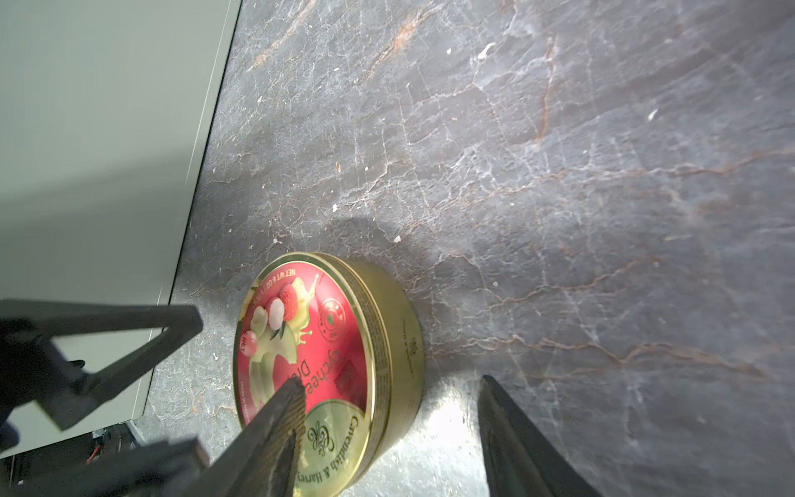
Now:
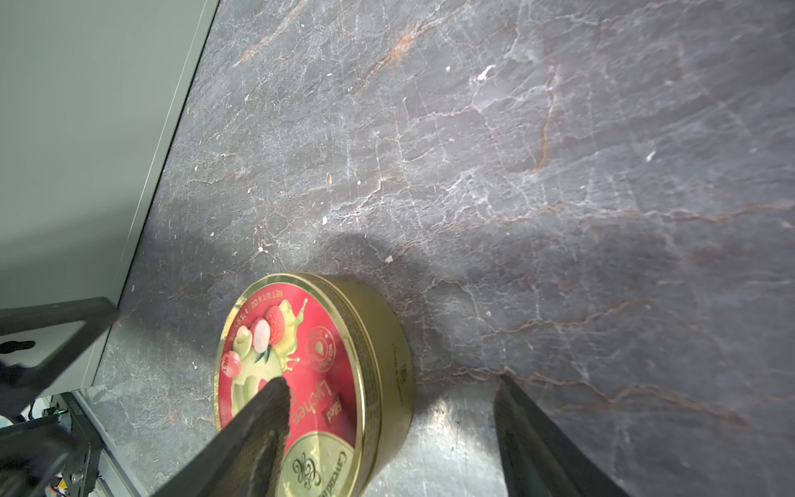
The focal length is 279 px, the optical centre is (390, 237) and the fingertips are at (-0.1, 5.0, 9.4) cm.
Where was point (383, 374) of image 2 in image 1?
[393, 346]
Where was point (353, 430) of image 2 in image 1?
[363, 394]
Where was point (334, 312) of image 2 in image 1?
[344, 287]
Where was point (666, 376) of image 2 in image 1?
[677, 332]
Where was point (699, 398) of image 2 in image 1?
[713, 352]
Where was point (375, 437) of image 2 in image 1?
[386, 403]
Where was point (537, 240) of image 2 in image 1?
[541, 207]
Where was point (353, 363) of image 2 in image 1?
[363, 332]
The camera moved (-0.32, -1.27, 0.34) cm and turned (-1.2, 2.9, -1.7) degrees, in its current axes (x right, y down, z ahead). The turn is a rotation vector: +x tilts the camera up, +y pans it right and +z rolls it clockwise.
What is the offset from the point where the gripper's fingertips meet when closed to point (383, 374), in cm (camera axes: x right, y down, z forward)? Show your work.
Same point in image 1: (393, 346)
Lens distortion: small
With the camera's turn undone = (393, 346) rotated by (1.2, -2.9, 1.7) degrees = (376, 339)
Shift in y = 339 - 374 = -35 px
Pixels from centre = 339 - 237 = 102 px
Depth = (focal length · move down - pixels from centre · move ahead) / shift = (279 · (-1.27) - 102 · 0.34) / (-35) = (-354.33 - 34.68) / (-35) = -389.01 / (-35) = 11.1 cm
Right of the camera ≈ -0.3 cm
Down from the camera ≈ 5.1 cm
From the fingertips = (right, down, depth) - fingertips = (-0.3, 5.1, 11.1) - (-0.1, 5.0, 9.4) = (-0.2, 0.1, 1.7) cm
Between the fingers? maybe
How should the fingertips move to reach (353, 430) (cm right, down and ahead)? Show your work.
Same point in image 1: (363, 394)
Lens distortion: small
With the camera's turn undone = (363, 394) rotated by (1.2, -2.9, 1.7) degrees = (345, 386)
Shift in y = 386 - 430 = -44 px
Pixels from centre = 386 - 237 = 149 px
Depth = (focal length · move down - pixels from centre · move ahead) / shift = (279 · (-1.27) - 149 · 0.34) / (-44) = (-354.33 - 50.66) / (-44) = -404.99 / (-44) = 9.2 cm
Right of the camera ≈ -1.2 cm
Down from the camera ≈ 6.0 cm
From the fingertips = (right, down, depth) - fingertips = (-1.2, 6.0, 9.2) - (-0.1, 5.0, 9.4) = (-1.1, 1.0, -0.2) cm
Between the fingers? yes
